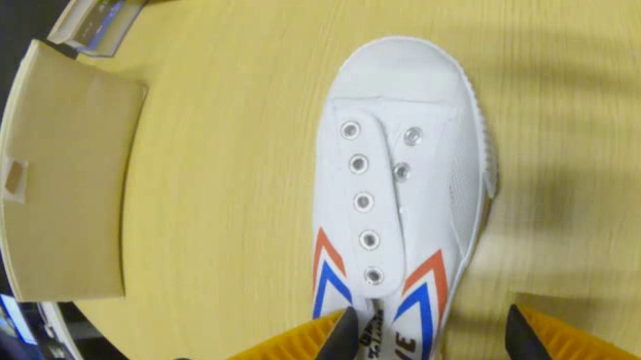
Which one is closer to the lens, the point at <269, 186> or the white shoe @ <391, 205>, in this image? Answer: It's the white shoe @ <391, 205>.
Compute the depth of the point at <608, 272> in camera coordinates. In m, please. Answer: I'd estimate 0.120 metres.
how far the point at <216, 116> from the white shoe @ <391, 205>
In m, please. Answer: Somewhere around 0.186 metres.
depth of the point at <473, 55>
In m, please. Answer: About 0.177 metres.
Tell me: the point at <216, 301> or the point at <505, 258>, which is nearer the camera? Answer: It looks like the point at <505, 258> is nearer.
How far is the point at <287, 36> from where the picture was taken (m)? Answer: Roughly 0.248 metres.
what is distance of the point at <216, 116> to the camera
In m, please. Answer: 0.263 metres.
